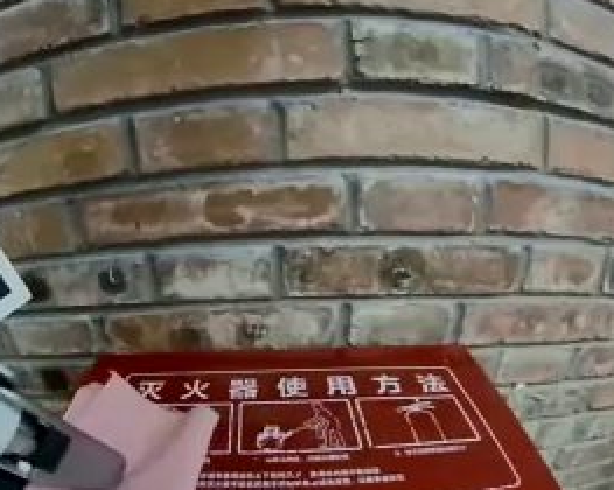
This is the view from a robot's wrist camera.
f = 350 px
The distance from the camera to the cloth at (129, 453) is 16.8 centimetres.
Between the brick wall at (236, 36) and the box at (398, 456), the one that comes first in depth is the box.
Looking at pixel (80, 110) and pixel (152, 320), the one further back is pixel (152, 320).
